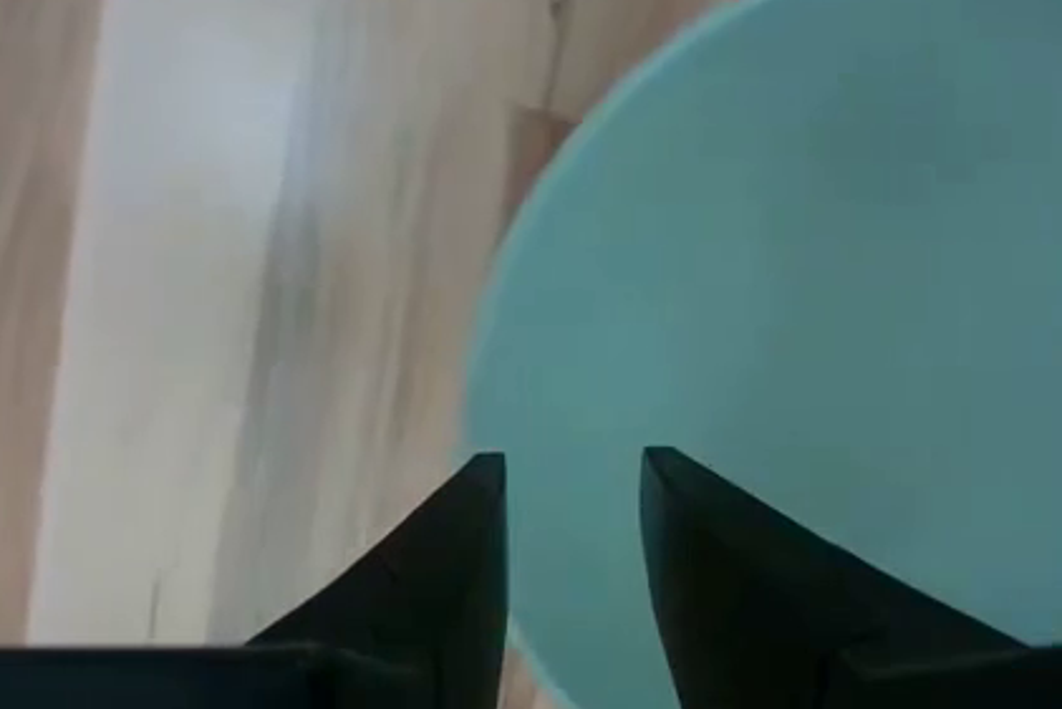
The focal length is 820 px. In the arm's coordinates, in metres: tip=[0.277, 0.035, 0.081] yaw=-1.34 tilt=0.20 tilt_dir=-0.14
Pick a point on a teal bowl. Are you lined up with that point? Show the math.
Teal bowl: pixel (894, 273)
Where the gripper would land: (509, 363)
Gap right in the picture ~ 0.083 m
Gap up in the picture ~ 0.024 m
Picture right, in the arm's axes = (cos(yaw), sin(yaw)) = (cos(-1.34), sin(-1.34)) = (0.229, -0.973)
Picture up, in the arm's axes = (-sin(yaw), cos(yaw)) = (0.973, 0.229)
Move = gap right * picture right + gap up * picture up = 0.083 * (0.229, -0.973) + 0.024 * (0.973, 0.229) = (0.042, -0.075) m
Target = tip + move = (0.277, 0.035) + (0.042, -0.075) = (0.319, -0.040) m
Length of the move = sqrt(0.042**2 + (-0.075)**2) = 0.086 m
Lined up (within 0.02 m)? 0.086 >= 0.02, so no
